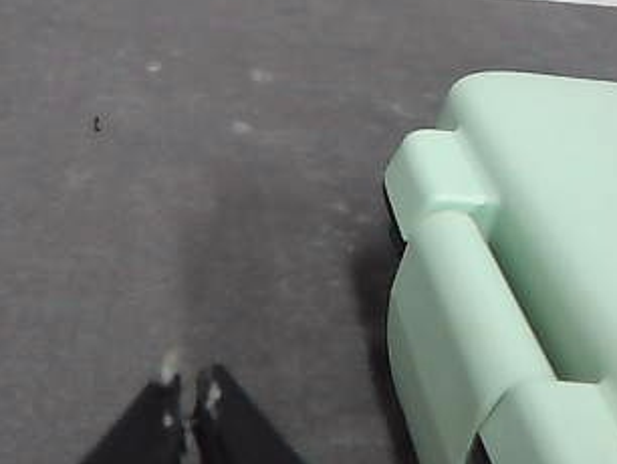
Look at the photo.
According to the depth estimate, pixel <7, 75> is 47.9 cm from the camera.
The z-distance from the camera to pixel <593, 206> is 27.6 cm.
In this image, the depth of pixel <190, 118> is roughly 47.3 cm.
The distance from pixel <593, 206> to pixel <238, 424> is 19.1 cm.
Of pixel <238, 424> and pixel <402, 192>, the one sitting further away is pixel <402, 192>.
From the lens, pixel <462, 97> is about 33.7 cm away.
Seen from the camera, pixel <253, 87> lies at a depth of 51.7 cm.
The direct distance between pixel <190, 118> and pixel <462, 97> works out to 17.9 cm.
